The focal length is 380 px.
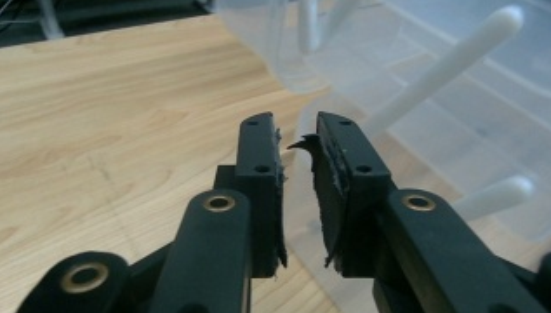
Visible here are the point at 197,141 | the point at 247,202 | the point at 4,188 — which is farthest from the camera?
the point at 197,141

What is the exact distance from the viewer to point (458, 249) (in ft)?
0.20

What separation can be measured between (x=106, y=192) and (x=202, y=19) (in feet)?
1.01

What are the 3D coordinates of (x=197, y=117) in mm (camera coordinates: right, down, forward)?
(-77, -39, 369)

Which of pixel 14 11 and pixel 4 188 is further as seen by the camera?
pixel 14 11

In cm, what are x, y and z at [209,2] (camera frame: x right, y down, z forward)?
(-33.8, -78.4, 190.0)

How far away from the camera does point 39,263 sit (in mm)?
244

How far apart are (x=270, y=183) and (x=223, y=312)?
3.6 centimetres

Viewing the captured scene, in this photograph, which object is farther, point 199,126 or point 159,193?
point 199,126

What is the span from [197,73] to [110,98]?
9.8 centimetres

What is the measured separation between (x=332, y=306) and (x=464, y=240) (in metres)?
0.21

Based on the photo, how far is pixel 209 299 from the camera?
5.3cm

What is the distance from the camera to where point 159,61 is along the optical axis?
42.5cm

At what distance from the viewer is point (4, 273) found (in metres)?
0.24

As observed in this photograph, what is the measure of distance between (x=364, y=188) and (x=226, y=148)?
27.3 centimetres

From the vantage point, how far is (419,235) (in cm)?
6.6

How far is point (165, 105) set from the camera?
37.4cm

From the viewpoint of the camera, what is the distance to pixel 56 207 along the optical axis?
275mm

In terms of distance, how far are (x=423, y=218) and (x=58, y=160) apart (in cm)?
31.2

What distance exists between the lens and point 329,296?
0.26m

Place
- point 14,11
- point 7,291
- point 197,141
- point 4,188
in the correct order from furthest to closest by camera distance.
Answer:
point 14,11
point 197,141
point 4,188
point 7,291

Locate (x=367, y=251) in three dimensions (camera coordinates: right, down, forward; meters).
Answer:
(0.021, 0.022, 0.087)
